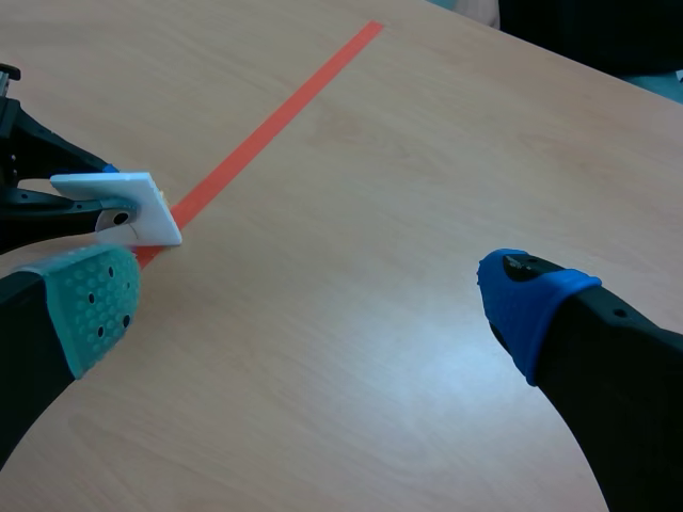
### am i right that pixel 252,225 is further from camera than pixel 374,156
no

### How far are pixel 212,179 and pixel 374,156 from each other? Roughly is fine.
15 centimetres

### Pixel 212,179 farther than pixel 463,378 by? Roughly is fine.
7 centimetres

